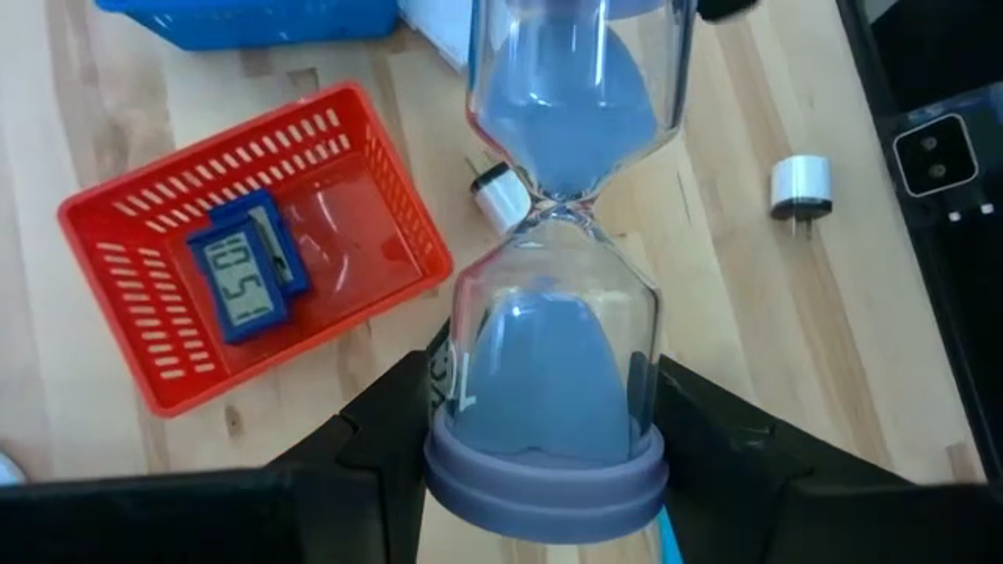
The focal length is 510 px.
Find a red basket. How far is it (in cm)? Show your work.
Position in the image: (133, 336)
Edges: (103, 316), (405, 170)
Size in pixels = √((405 - 103)² + (316 - 170)²) = 335 px
True size ≈ 15.1 cm
Depth = focal length · true size / size in pixels = 510 · 15.1 / 335 = 23.0 cm
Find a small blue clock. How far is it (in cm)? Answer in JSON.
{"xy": [243, 285], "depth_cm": 26.0}
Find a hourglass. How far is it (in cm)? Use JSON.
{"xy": [552, 315], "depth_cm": 7.6}
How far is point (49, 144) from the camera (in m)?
0.285
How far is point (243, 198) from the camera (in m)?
0.276
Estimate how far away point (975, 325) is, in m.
0.338
